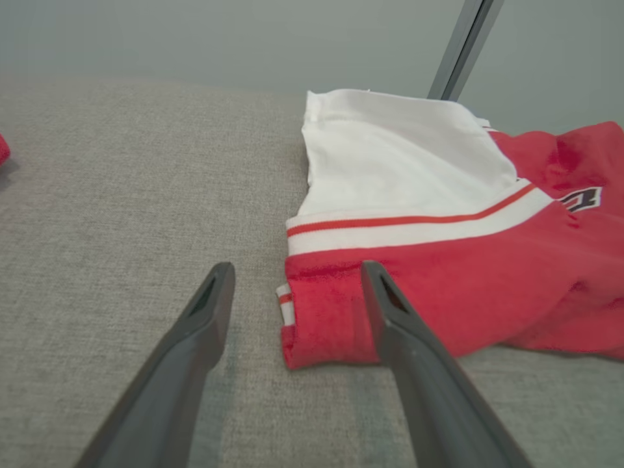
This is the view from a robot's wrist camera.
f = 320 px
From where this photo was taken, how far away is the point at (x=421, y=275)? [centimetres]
14cm

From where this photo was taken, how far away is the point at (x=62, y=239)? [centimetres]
14cm

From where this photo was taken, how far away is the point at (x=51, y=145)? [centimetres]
19cm

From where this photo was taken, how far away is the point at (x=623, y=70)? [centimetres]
59cm

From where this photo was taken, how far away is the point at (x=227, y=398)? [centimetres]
11cm

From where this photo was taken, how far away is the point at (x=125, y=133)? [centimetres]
21cm

